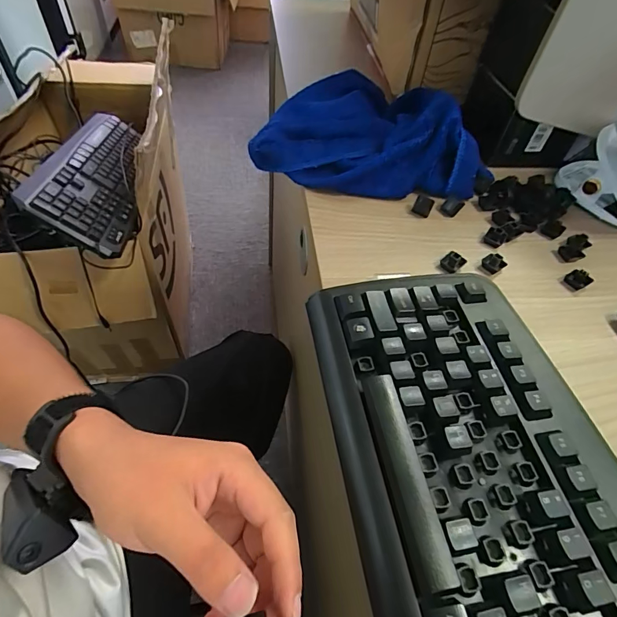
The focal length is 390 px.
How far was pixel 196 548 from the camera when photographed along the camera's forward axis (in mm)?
181

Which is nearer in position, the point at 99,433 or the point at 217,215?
the point at 99,433

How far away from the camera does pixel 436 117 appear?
1.269ft

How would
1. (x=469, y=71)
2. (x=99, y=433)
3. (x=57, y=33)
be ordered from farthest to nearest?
(x=57, y=33) → (x=469, y=71) → (x=99, y=433)

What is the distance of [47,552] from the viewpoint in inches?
9.01

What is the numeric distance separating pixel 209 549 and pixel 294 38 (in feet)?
3.06

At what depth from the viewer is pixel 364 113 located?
0.42 metres

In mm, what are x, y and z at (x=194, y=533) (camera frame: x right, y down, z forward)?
(-53, 106, 184)

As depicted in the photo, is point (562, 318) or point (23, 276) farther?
point (23, 276)

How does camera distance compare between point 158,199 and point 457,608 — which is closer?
point 457,608

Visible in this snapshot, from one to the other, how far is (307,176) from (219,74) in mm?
2202

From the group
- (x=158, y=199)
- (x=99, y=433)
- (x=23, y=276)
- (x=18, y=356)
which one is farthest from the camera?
(x=158, y=199)

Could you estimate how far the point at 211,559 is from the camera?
0.18m

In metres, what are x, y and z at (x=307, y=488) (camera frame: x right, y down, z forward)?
(-0.003, 0.347, 0.758)

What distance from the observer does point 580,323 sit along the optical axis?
12.91 inches

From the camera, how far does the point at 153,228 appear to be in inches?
29.13

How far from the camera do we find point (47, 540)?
0.748 feet

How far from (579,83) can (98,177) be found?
0.69 m

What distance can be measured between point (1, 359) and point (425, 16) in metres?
0.54

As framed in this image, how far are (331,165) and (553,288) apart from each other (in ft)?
0.80

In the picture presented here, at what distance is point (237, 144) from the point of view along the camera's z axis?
1731mm

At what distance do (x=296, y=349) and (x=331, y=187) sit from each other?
19.05 inches

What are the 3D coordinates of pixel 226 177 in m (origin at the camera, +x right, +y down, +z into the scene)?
(-0.345, -0.548, 1.640)
